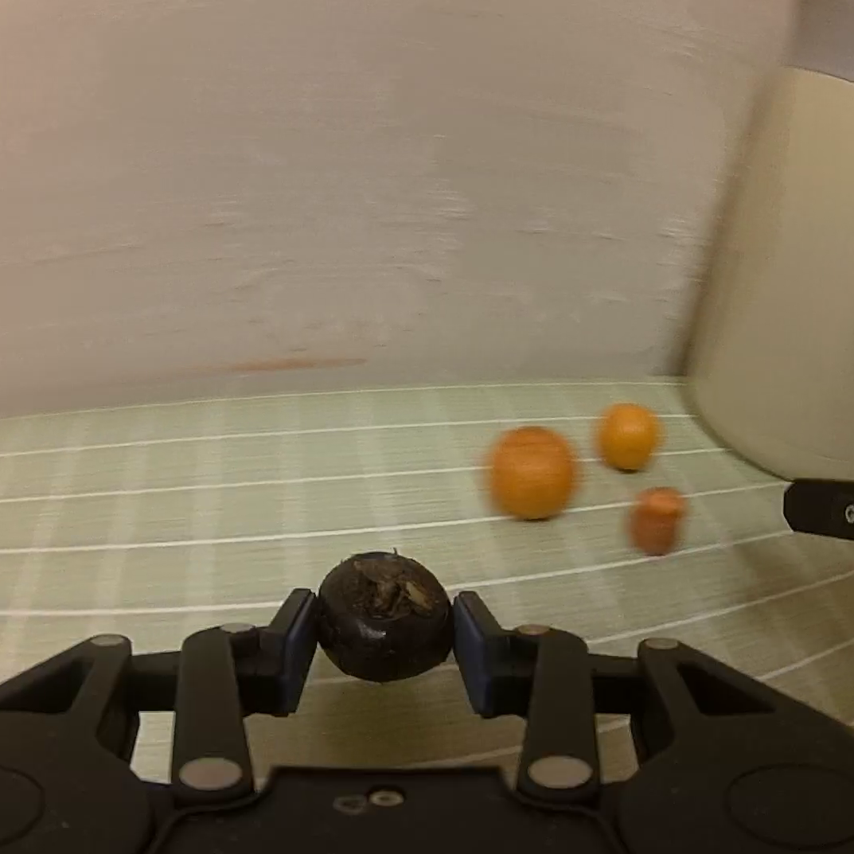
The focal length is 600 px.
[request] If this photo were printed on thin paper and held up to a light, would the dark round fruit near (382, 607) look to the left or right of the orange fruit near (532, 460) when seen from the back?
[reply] right
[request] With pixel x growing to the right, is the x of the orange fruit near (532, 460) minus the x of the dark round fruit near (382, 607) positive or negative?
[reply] positive
